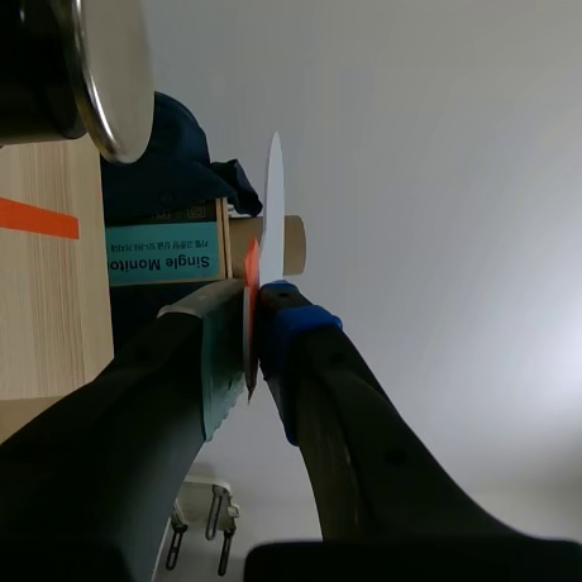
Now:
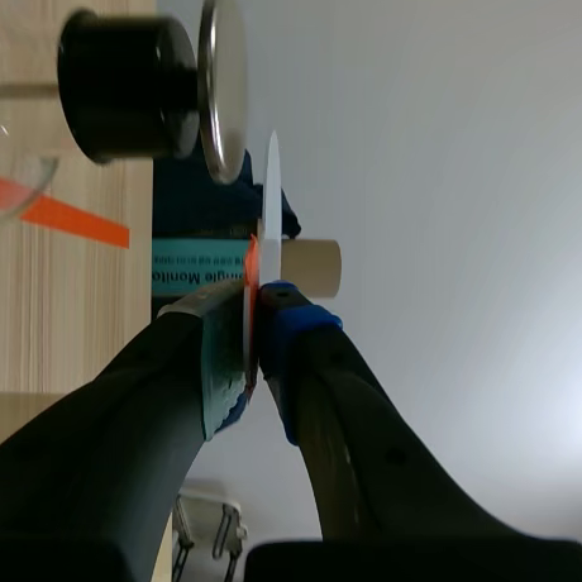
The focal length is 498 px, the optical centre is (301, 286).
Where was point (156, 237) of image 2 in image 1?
[109, 225]
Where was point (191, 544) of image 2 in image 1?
[185, 527]
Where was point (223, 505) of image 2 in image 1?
[212, 486]
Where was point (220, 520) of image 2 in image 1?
[211, 501]
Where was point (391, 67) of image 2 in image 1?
[345, 32]
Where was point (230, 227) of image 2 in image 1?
[188, 208]
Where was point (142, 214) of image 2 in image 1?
[90, 202]
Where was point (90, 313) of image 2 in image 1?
[39, 311]
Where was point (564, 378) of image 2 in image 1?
[538, 336]
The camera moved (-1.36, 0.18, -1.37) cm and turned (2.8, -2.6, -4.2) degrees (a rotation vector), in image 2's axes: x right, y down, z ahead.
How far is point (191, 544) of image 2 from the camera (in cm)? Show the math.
In image 1: (185, 527)
Lens distortion: small
With the camera's turn undone = (185, 527) rotated by (-2.8, 2.6, 4.2) degrees = (188, 546)
Parallax in x = 188 - 191 = -3 px, too small to triangulate
Estimated depth ~ 243.6 cm
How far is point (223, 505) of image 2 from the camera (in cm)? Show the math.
In image 1: (212, 486)
Lens distortion: small
With the camera's turn undone = (212, 486) rotated by (-2.8, 2.6, 4.2) degrees = (218, 507)
Parallax in x = 218 - 223 = -5 px, too small to triangulate
Estimated depth ~ 207.9 cm
